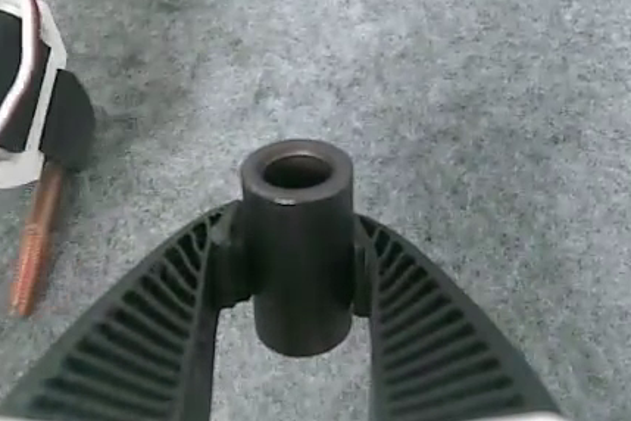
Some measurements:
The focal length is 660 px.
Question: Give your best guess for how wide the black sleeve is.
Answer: Around 1.9 centimetres.

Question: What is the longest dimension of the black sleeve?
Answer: Around 4.1 centimetres.

